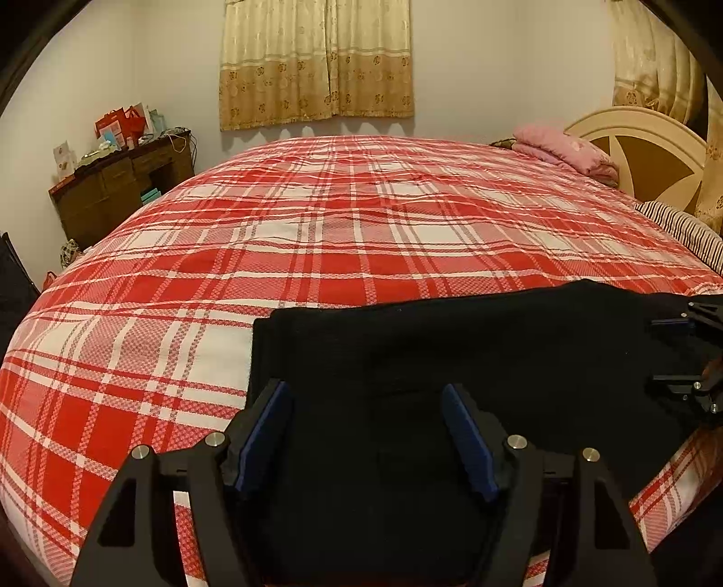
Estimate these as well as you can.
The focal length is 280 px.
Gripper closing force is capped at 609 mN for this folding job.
(1) How far is the surface at column 187, row 426 from me, looking through this camera?
Solution: 103 millimeters
(2) How distant is the pink folded blanket near column 564, row 151 from the surface at column 471, row 111?
Solution: 1217 millimeters
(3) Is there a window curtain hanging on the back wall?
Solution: Yes, a patterned curtain hangs there.
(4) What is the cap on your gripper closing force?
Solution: The gripper closing force is capped at 609 mN.
(5) Give the depth of the pink folded blanket near column 564, row 151 relative to the camera.
Solution: 922 millimeters
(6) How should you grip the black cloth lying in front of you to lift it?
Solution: Pinch an edge and lift gently
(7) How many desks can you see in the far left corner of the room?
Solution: Just one
